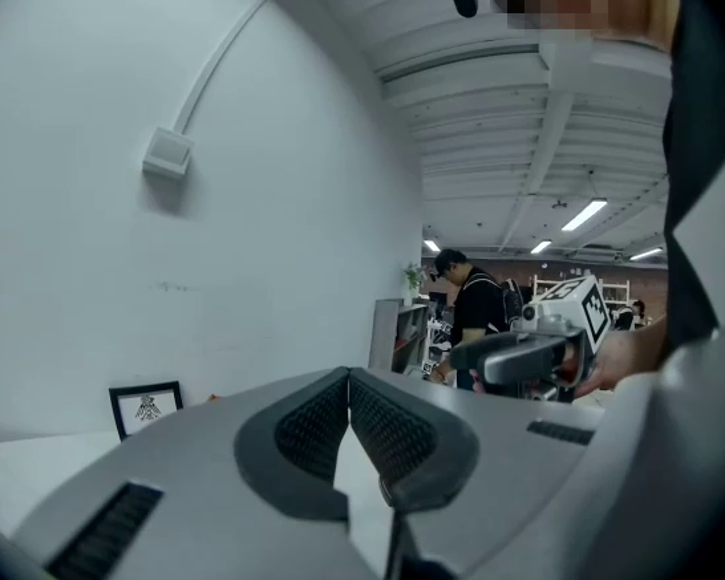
Q: Compute the depth of point column 405, row 113 in camera coordinates. No need to be exact.
A: 137 cm
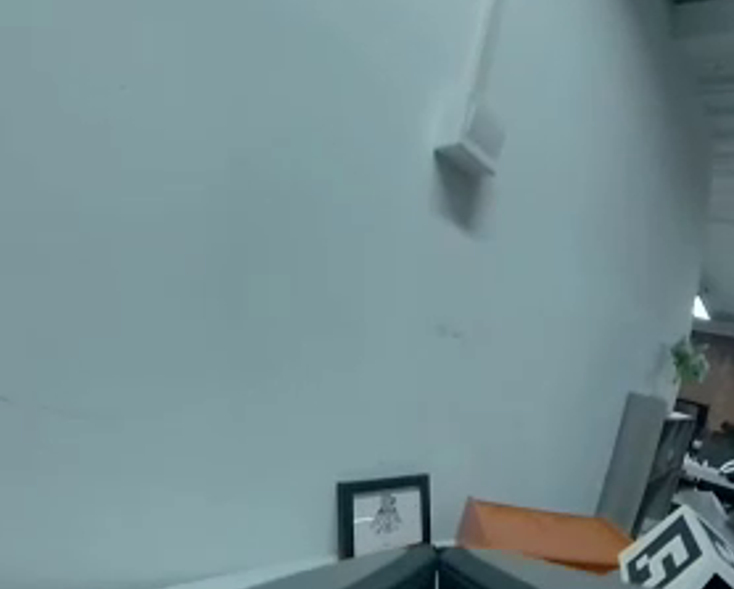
Q: Compute the depth of point column 72, row 257 in camera coordinates. No need to be exact.
A: 29 cm
